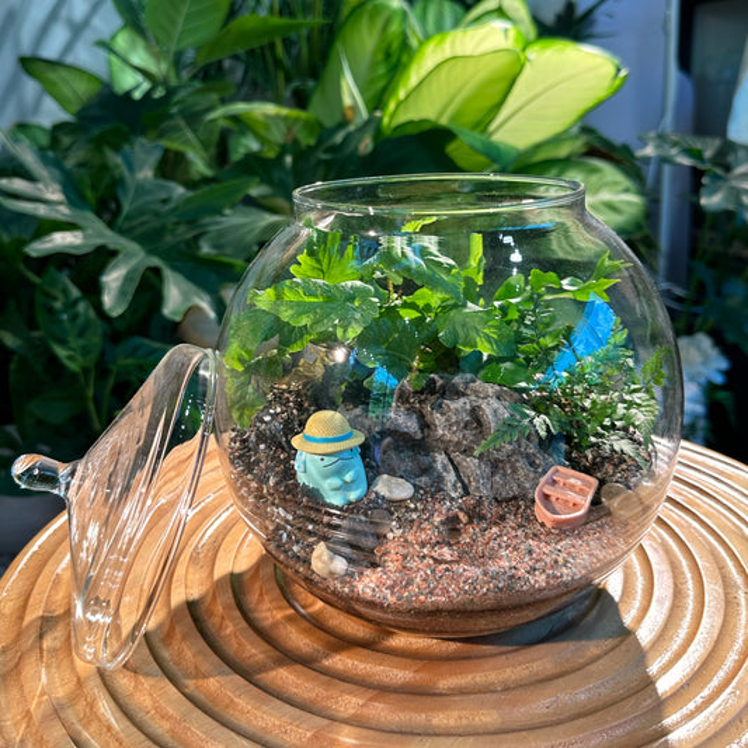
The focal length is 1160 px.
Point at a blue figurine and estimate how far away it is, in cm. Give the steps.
Position in the image: (330, 458)
Opposite edges: (316, 413), (344, 504)
Apparent size = sqrt((344 - 316)^2 + (504 - 413)^2) = 95 px
True size: about 4.0 cm
Depth = focal length * true size / apparent size = 1160 * 4.0 / 95 = 48.8 cm
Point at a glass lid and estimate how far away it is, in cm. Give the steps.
Position in the image: (131, 503)
Opposite edges: (80, 657), (181, 345)
Apparent size = sqrt((181 - 80)^2 + (657 - 345)^2) = 328 px
True size: about 14.6 cm
Depth = focal length * true size / apparent size = 1160 * 14.6 / 328 = 51.6 cm
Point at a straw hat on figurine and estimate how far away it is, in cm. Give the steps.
Position in the image: (327, 434)
Opposite edges: (291, 439), (359, 431)
Apparent size = sqrt((359 - 291)^2 + (439 - 431)^2) = 68 px
True size: about 2.9 cm
Depth = focal length * true size / apparent size = 1160 * 2.9 / 68 = 49.5 cm
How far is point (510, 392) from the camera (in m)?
0.483
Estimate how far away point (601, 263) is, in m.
0.523
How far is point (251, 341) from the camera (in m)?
0.524
